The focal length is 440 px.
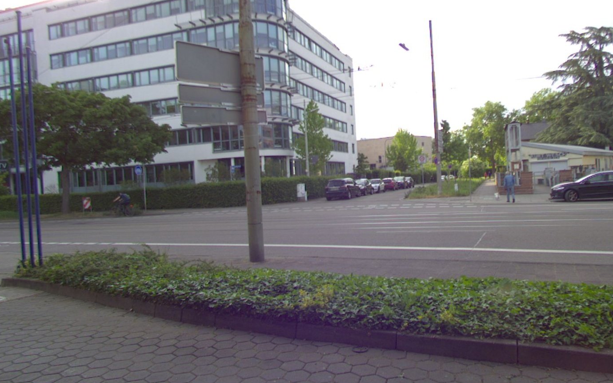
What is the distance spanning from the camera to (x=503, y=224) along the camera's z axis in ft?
44.6

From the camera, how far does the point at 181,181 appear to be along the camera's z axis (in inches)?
1647

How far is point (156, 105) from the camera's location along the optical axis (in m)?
47.9

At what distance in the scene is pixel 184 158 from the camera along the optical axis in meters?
44.2

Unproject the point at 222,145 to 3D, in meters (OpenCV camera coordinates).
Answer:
(-8.55, -4.59, 46.83)

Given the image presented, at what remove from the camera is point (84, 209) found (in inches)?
1319

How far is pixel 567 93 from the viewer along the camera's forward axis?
71627 mm

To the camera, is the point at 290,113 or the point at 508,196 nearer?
the point at 508,196

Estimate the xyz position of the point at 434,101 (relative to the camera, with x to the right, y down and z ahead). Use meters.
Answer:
(8.79, -6.04, 29.72)

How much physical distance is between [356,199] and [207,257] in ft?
81.1

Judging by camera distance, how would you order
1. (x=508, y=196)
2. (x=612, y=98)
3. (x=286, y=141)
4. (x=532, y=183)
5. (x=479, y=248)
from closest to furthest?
(x=479, y=248)
(x=508, y=196)
(x=532, y=183)
(x=286, y=141)
(x=612, y=98)

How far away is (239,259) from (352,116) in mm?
64986

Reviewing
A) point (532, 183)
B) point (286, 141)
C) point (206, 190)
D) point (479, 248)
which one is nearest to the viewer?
point (479, 248)

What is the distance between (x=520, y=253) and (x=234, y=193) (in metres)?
25.5

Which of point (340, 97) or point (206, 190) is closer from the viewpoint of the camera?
point (206, 190)

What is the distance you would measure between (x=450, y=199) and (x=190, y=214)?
17.1 m

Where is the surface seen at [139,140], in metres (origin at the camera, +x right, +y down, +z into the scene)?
(-11.76, -3.54, 32.57)

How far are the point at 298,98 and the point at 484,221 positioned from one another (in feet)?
134

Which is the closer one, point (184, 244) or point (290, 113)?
point (184, 244)

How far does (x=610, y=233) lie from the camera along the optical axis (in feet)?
34.3

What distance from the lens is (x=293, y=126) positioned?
45.8m

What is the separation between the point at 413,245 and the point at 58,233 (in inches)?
697

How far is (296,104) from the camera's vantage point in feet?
172
